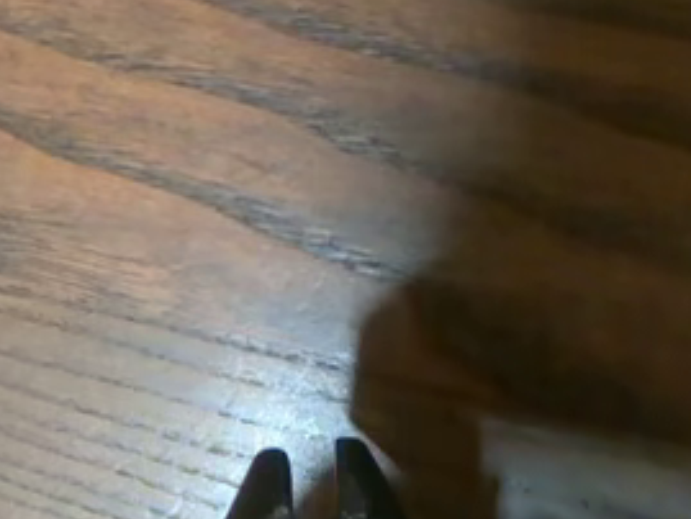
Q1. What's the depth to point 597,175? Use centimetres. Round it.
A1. approximately 10 cm

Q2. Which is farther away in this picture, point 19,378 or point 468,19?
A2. point 19,378

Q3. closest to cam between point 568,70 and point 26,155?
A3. point 568,70

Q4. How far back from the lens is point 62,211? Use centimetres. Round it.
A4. approximately 12 cm

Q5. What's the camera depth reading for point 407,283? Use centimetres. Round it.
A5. approximately 11 cm

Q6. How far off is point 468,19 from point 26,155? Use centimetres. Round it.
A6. approximately 7 cm

